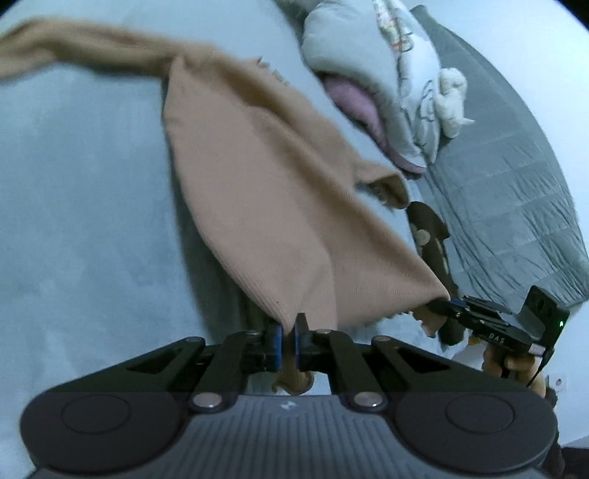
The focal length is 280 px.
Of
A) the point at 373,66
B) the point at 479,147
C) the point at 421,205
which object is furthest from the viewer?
the point at 479,147

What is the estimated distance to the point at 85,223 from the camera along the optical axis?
14.8 centimetres

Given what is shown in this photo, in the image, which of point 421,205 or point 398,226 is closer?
point 398,226

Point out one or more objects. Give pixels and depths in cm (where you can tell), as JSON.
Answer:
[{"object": "grey quilt", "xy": [515, 203], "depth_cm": 70.3}, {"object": "brown ribbed sweater", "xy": [258, 184]}, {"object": "dark patterned garment", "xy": [431, 240], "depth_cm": 65.3}]

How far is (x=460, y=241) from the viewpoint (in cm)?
80.9

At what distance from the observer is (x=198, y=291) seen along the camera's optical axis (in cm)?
20.0

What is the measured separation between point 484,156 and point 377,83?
0.563 m

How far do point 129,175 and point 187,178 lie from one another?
48 mm

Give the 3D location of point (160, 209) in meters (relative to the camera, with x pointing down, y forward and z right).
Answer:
(-0.035, 0.197, -0.100)

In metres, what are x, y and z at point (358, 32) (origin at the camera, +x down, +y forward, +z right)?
(-0.589, 0.531, 0.188)

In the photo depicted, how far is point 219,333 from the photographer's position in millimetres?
201

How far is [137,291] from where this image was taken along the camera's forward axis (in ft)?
0.537

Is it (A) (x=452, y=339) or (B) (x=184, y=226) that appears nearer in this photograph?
(B) (x=184, y=226)

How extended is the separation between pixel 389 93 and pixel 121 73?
61.9cm

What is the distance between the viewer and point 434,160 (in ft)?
2.912

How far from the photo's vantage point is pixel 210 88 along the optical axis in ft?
0.857

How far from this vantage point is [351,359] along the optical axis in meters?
0.080

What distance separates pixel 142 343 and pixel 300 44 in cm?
87.3
